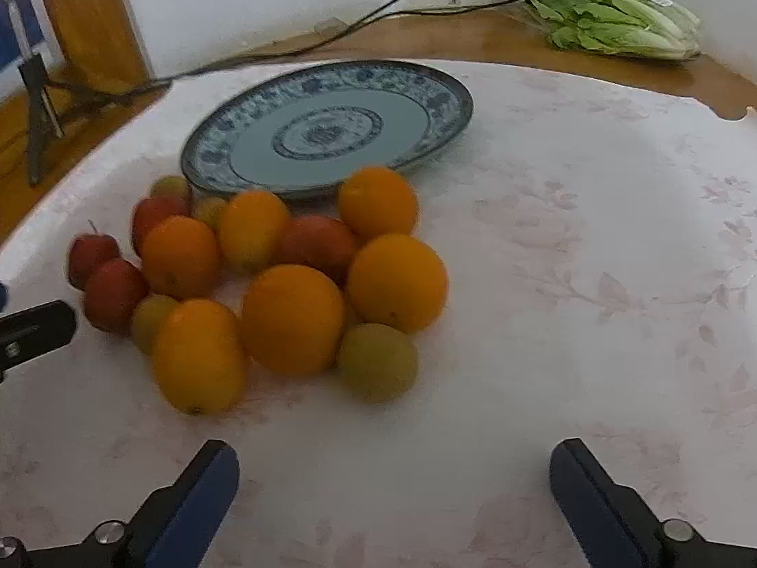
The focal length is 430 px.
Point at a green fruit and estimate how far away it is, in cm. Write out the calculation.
Position in the image: (378, 356)
Endpoints: (336, 363), (417, 363)
Size in the image = 417 − 336 = 81 px
Real size ≈ 2.4 cm
Depth = focal length × real size / size in the image = 430 × 2.4 / 81 = 12.7 cm
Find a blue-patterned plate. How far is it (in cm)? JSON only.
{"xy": [301, 130], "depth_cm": 24.0}
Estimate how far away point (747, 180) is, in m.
0.190
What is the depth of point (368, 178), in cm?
15.5
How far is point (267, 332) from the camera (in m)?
0.123
